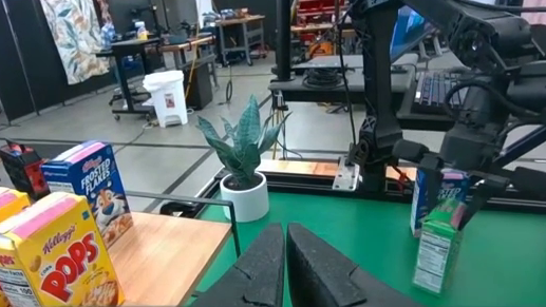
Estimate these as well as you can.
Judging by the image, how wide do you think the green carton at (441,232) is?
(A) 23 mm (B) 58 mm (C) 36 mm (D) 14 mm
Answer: B
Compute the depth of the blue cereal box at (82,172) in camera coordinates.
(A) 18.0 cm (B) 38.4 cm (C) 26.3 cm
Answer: B
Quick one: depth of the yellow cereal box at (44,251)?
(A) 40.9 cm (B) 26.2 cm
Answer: B
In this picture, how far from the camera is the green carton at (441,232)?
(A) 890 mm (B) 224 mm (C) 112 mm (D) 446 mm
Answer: D
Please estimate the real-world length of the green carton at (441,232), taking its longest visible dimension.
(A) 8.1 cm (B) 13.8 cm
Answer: B
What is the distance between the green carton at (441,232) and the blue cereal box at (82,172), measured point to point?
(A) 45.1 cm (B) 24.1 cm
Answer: A
